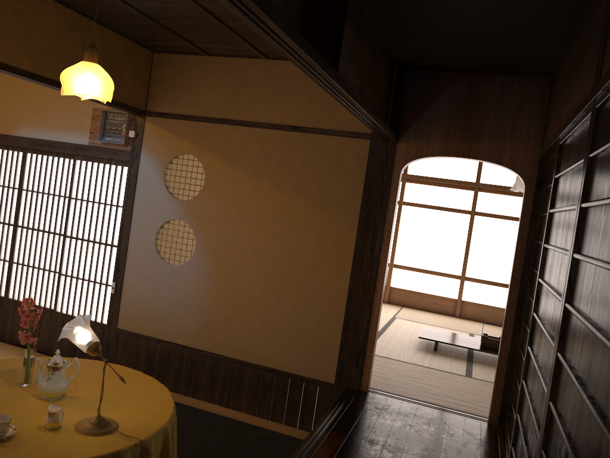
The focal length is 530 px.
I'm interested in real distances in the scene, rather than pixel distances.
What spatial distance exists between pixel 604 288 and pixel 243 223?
3.35m

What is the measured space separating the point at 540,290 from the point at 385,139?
5.53ft

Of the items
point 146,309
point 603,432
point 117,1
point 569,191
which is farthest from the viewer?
point 146,309

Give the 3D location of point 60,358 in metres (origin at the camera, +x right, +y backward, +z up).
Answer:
(-1.26, -2.72, -0.75)

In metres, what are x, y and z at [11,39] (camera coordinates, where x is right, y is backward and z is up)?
(-1.93, -3.47, 1.15)

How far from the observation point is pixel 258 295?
14.9 feet

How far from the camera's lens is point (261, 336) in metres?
4.51

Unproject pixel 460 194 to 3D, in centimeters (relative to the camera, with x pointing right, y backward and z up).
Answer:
(356, -1211, 44)

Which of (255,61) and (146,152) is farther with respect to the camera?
(146,152)

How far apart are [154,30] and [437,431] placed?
3675mm

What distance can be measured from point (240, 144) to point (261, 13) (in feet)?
9.92

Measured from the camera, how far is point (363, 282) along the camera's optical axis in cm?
423

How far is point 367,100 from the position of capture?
3.47 meters

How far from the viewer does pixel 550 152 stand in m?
3.63

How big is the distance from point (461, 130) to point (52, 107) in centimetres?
393

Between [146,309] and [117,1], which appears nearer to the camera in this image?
[117,1]

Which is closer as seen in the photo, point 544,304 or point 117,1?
point 544,304

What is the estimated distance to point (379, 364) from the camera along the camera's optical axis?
504 cm

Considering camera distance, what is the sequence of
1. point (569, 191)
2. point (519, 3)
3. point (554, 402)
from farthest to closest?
point (519, 3) > point (569, 191) > point (554, 402)

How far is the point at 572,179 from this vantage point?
7.96 feet

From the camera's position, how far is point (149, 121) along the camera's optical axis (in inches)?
193

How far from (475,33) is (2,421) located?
3.19 meters

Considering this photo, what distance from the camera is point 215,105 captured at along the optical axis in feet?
15.4
